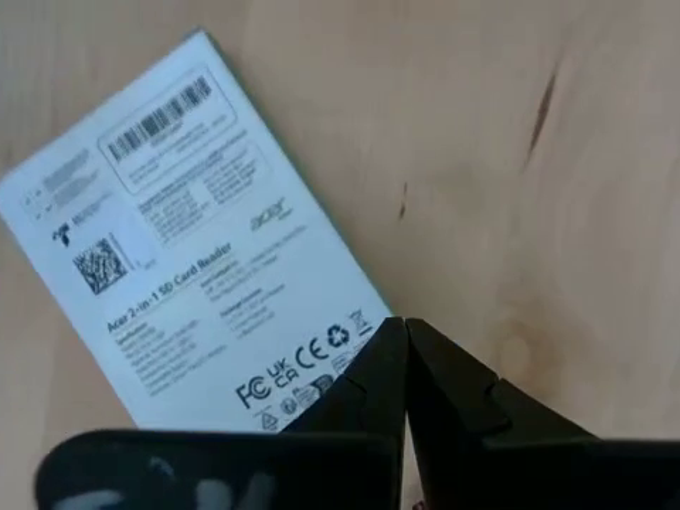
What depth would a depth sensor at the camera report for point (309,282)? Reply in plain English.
Maybe 12.7 centimetres.

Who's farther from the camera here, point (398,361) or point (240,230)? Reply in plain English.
That's point (240,230).

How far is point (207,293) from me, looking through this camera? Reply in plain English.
That's 12.9 centimetres.

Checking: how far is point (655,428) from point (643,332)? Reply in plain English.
Around 3.0 centimetres.

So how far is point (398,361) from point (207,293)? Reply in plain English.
6.7 centimetres

